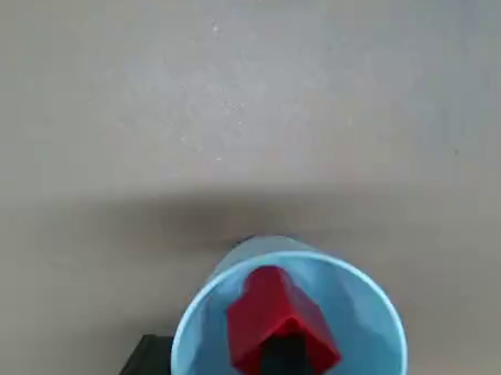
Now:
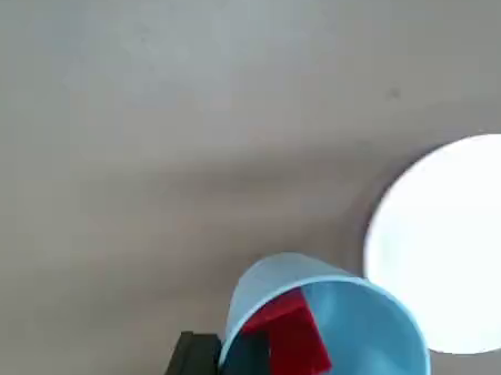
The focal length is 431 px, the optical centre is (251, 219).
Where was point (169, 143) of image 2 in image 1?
out of view
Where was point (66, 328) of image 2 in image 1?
out of view
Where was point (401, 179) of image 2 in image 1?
out of view
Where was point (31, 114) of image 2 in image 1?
[383, 237]
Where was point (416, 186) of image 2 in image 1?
out of view
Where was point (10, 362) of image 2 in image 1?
out of view
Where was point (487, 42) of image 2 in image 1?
out of view
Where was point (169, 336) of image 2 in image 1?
out of view
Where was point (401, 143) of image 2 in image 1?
out of view
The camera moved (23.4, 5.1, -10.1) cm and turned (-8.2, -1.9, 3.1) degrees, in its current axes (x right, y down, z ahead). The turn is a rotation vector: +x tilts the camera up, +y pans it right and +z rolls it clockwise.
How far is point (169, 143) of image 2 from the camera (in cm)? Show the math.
Match in image 1: out of view, so can't triangulate
Estimated depth ≈ 32.2 cm
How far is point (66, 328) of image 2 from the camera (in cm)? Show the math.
Match in image 1: out of view, so can't triangulate
Estimated depth ≈ 36.3 cm
